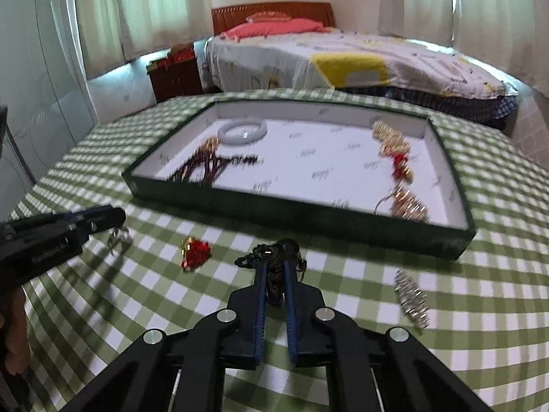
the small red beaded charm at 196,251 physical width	0.022 m
